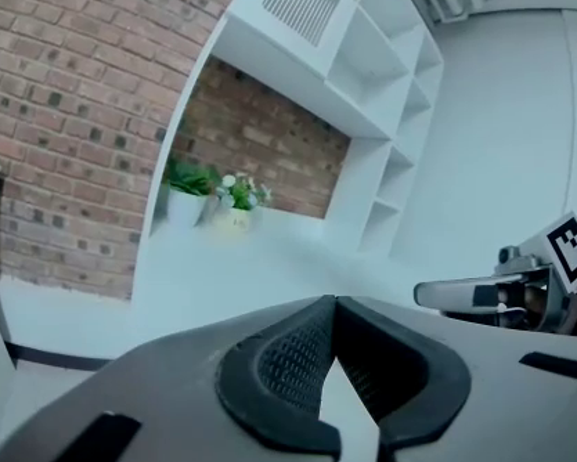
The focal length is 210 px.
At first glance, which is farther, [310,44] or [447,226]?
[447,226]

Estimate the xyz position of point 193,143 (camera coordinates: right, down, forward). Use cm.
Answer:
(-33.7, -28.7, 66.3)

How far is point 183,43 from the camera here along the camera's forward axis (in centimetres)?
49.8

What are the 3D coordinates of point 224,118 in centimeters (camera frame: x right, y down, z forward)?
(-24.0, -39.0, 67.5)

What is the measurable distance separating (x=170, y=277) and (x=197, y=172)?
298 mm

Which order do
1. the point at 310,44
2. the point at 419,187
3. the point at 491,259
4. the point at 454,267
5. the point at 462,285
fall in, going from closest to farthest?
the point at 462,285 → the point at 310,44 → the point at 491,259 → the point at 454,267 → the point at 419,187

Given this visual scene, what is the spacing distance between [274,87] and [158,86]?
39.2cm

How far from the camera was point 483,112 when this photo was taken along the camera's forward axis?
766mm

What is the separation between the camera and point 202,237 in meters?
0.562

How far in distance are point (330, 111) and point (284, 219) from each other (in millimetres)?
468

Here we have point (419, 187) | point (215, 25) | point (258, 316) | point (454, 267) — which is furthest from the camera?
point (419, 187)

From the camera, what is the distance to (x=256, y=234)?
29.16 inches

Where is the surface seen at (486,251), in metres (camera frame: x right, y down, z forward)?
(0.995, 0.150, 0.793)

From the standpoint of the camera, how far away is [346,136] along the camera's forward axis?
973 millimetres

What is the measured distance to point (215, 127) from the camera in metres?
0.676

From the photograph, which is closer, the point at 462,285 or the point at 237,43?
the point at 462,285

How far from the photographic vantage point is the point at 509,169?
2.240 feet

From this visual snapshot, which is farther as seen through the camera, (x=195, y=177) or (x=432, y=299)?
(x=195, y=177)

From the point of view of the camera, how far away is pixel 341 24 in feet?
1.320

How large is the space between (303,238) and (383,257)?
434 mm

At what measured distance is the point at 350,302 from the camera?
0.103m

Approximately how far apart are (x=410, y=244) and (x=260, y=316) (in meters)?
1.283

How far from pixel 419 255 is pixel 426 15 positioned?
1.890 metres
